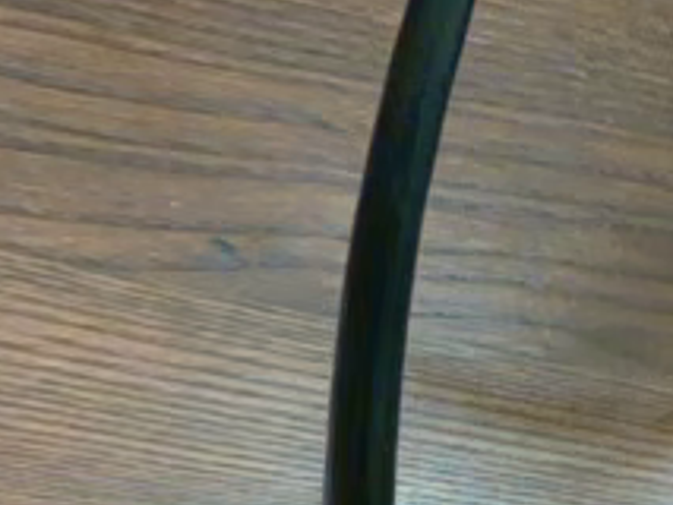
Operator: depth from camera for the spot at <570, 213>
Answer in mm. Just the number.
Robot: 170
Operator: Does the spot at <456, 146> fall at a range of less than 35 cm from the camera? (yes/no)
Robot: yes
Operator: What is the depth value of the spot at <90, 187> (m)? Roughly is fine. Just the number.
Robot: 0.15
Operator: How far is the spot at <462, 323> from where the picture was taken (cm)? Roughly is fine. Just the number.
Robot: 17
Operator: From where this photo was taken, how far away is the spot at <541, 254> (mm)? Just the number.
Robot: 172
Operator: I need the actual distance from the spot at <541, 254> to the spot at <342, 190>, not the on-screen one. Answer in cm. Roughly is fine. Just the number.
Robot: 4
